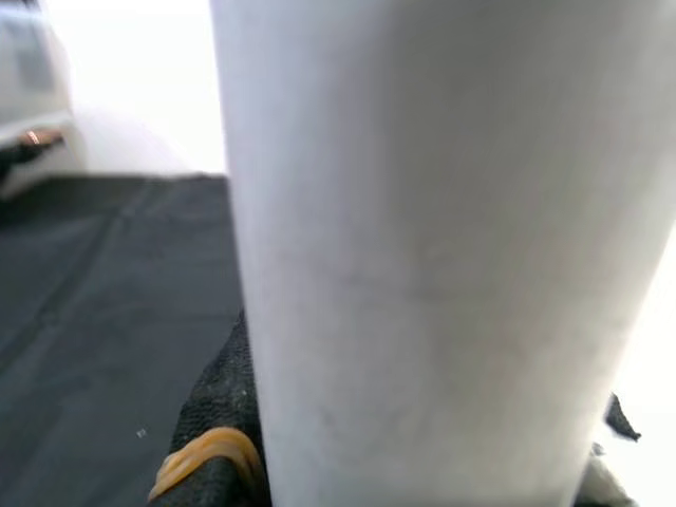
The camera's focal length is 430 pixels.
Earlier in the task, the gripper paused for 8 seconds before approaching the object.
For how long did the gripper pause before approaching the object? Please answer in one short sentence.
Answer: The gripper paused for 8 seconds.
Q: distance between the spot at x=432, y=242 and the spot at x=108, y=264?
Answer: 0.347 m.
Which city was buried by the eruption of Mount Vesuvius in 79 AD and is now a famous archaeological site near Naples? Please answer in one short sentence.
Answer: The city was Pompeii.
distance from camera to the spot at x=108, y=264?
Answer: 0.337 m.
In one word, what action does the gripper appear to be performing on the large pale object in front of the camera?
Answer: Grasping
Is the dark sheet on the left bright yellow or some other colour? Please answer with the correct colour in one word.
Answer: Black
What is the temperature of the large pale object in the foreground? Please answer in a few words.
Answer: Cannot tell from the photo
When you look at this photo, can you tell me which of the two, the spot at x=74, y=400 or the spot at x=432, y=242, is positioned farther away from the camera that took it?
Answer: The spot at x=74, y=400.
